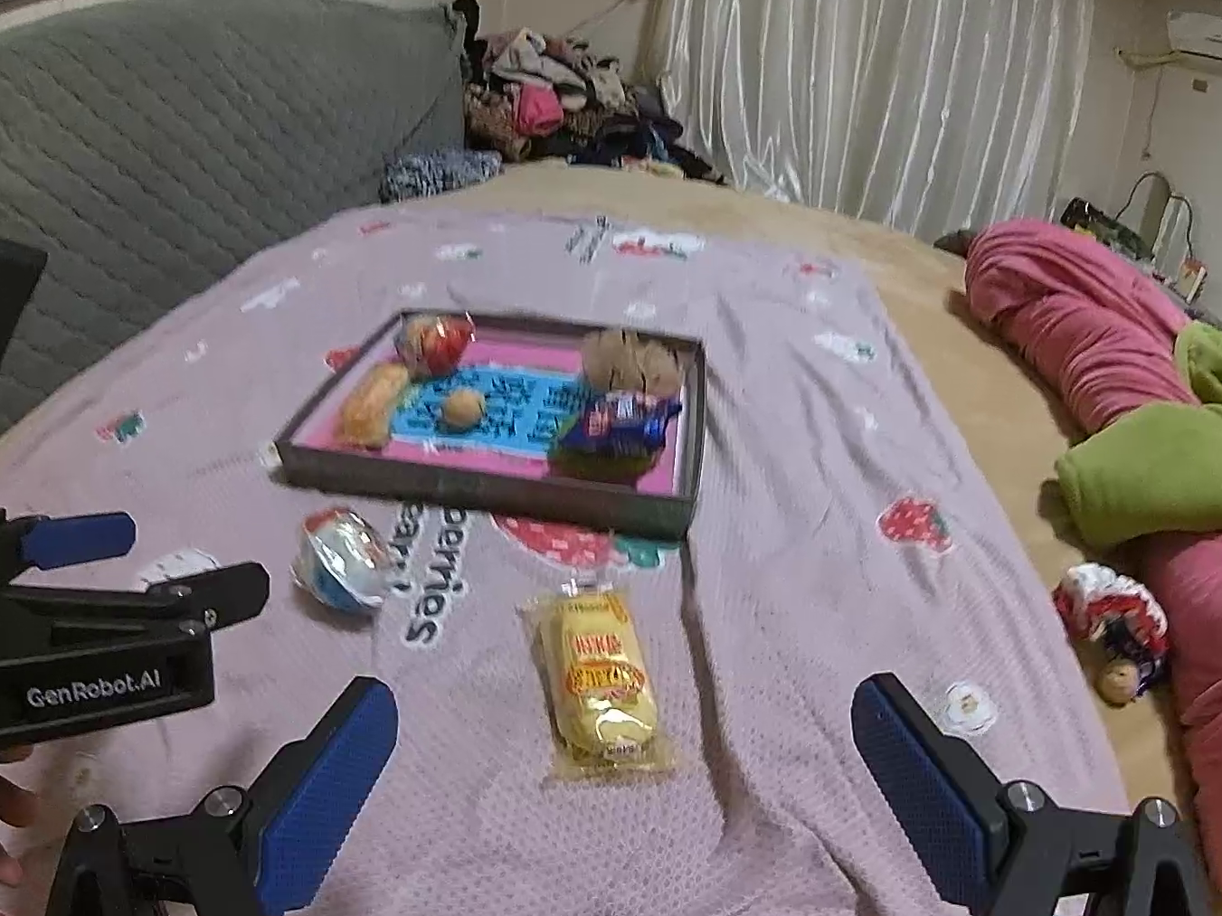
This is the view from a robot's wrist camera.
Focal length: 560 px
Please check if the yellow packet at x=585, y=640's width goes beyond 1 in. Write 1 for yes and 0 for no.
1
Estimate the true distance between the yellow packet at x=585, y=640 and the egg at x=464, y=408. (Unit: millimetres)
228 mm
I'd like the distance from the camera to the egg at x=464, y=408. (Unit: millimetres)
I'd say 398 mm.
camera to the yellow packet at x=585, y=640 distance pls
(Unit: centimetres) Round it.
The camera is 25 cm from the yellow packet at x=585, y=640.
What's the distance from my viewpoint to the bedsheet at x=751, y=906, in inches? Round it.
7 in from the camera.
